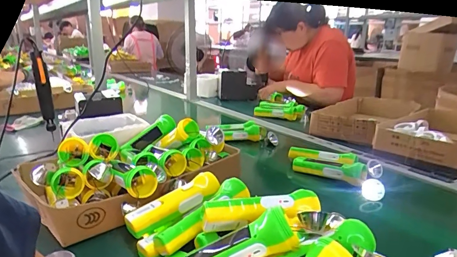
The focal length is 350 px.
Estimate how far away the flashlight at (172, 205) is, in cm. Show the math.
Edge pixels: (128, 230), (217, 180)
Physical size parallel to the image plane ≈ 16.9 cm
Apparent size = √((217 - 128)² + (230 - 180)²) = 102 px
Distance from the camera = focal length × physical size / apparent size = 350 × 16.9 / 102 = 58.0 cm
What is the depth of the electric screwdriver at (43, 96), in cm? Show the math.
Edge pixels: (36, 47), (52, 134)
Physical size parallel to the image plane ≈ 24.4 cm
Apparent size = √((52 - 36)² + (134 - 47)²) = 88 px
Distance from the camera = focal length × physical size / apparent size = 350 × 24.4 / 88 = 97.0 cm
